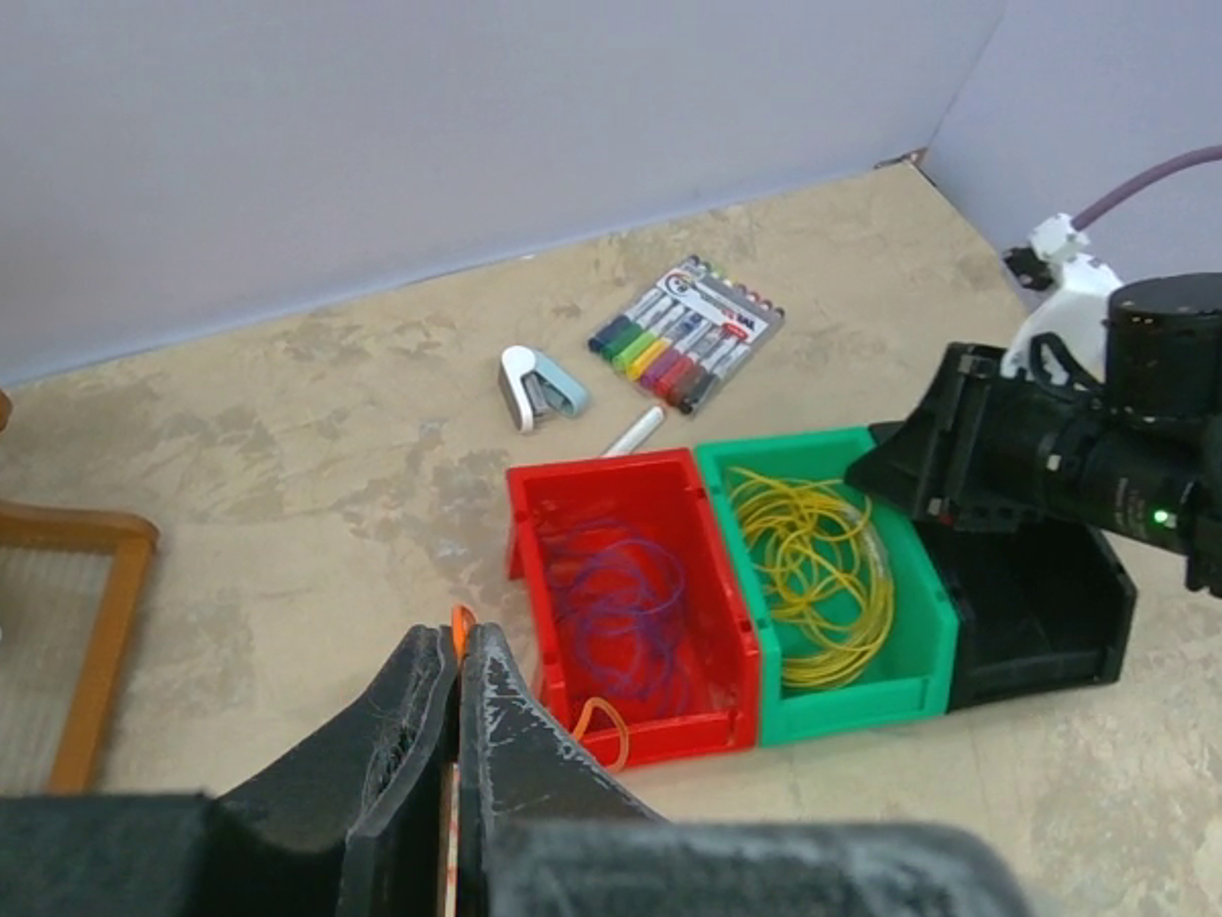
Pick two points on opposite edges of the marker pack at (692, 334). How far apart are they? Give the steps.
True span ~ 10.0 cm
Edge pixels: (646, 291), (733, 374)
Apparent span = sqrt((733 - 646)**2 + (374 - 291)**2) = 120 px
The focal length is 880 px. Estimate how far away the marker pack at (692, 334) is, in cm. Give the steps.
Distance = focal length * true span / apparent span = 880 * 10.0 / 120 = 73.3 cm
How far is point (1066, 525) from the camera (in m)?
0.523
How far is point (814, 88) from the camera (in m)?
0.730
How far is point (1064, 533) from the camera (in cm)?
52.2
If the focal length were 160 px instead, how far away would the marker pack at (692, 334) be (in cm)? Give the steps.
Distance = focal length * true span / apparent span = 160 * 10.0 / 120 = 13.3 cm
